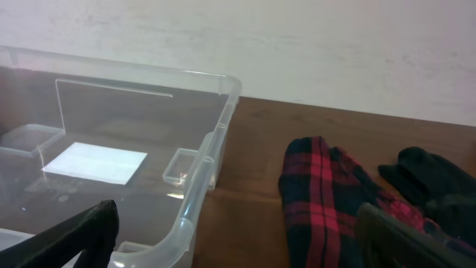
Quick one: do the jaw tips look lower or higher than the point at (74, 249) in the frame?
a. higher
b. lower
a
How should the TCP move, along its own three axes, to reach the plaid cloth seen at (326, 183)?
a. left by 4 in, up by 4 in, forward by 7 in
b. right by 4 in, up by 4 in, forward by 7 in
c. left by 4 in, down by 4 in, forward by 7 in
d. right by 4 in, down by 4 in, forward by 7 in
d
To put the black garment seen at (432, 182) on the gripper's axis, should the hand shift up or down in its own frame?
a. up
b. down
b
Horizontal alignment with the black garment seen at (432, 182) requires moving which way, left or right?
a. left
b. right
b
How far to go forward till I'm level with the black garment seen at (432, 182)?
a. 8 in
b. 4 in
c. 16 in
a
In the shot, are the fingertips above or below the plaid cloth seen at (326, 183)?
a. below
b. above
a
